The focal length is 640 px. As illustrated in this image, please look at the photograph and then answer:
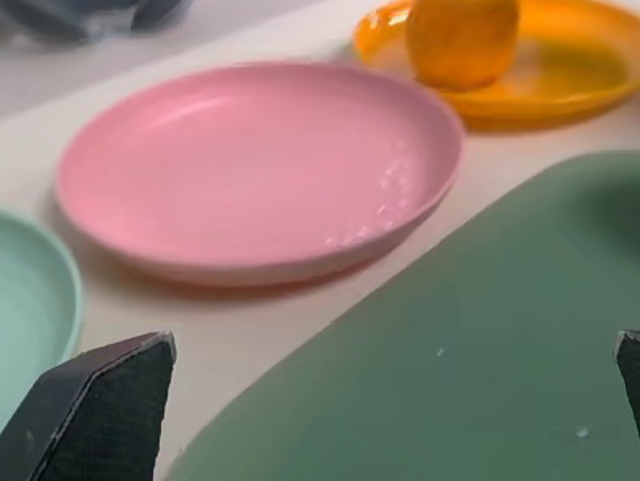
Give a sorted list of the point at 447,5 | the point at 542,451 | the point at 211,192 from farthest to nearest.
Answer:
the point at 447,5 > the point at 211,192 > the point at 542,451

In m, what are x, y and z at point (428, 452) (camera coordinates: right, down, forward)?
(0.032, 0.063, 0.184)

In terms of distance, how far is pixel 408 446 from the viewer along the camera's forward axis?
7.36 inches

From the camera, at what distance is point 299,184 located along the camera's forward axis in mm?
310

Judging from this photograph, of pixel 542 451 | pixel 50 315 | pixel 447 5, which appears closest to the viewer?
pixel 542 451

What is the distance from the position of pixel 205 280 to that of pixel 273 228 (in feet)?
0.162

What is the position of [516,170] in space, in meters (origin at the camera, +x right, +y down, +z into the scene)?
(0.097, -0.034, 0.315)

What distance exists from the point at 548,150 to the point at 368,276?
13.7cm

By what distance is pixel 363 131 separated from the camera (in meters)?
0.347

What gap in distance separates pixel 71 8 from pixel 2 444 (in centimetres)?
55.9

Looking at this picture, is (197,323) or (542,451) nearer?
(542,451)

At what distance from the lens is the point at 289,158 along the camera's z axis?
33.0cm

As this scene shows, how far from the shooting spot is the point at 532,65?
1.369ft

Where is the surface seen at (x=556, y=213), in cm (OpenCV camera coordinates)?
(10.5, -1.2, 28.0)

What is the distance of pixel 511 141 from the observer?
0.341m

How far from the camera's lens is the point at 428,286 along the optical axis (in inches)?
9.73

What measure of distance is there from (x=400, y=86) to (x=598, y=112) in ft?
0.369

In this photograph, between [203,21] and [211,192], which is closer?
[211,192]

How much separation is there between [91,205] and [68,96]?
0.583 feet

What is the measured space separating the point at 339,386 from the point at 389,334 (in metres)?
0.030

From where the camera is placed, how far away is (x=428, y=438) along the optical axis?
189mm

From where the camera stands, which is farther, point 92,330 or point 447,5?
point 447,5

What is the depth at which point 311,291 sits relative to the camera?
251mm
